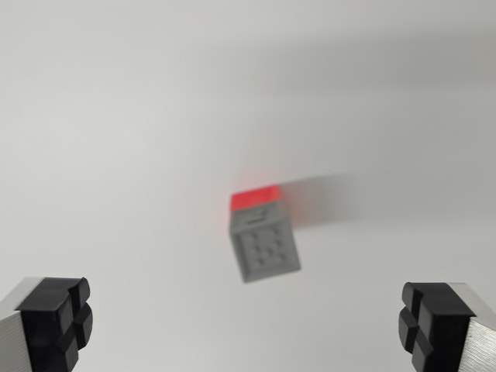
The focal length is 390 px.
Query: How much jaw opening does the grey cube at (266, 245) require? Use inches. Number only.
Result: 2
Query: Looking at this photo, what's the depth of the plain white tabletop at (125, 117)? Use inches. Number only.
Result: 17
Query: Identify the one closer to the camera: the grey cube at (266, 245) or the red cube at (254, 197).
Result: grey cube
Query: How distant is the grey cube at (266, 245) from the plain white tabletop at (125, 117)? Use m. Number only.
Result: 0.21
